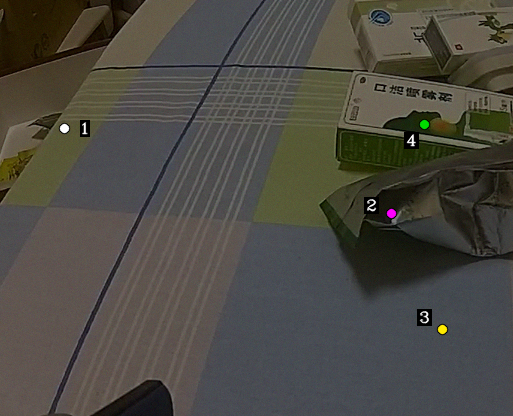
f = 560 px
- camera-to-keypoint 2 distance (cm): 25.6
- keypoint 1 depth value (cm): 43.6
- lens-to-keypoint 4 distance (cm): 31.9
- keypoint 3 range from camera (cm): 25.8
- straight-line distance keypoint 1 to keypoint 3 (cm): 33.1
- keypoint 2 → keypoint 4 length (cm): 9.0
